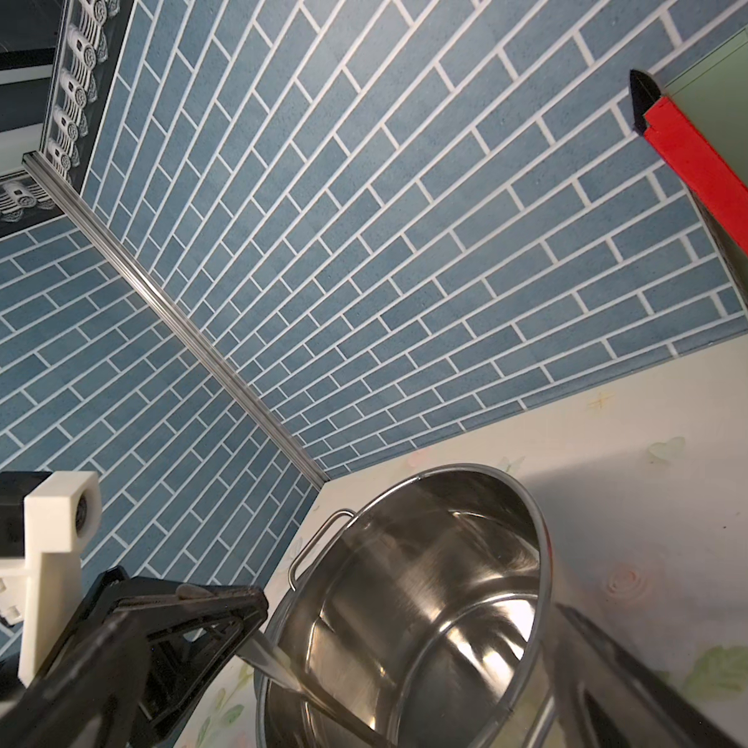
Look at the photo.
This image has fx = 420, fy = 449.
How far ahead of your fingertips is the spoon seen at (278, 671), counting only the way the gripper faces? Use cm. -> Around 10.0 cm forward.
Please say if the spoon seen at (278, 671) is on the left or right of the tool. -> left
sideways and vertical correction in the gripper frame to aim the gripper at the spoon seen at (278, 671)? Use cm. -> Move the gripper 3.5 cm left and 17.9 cm down.
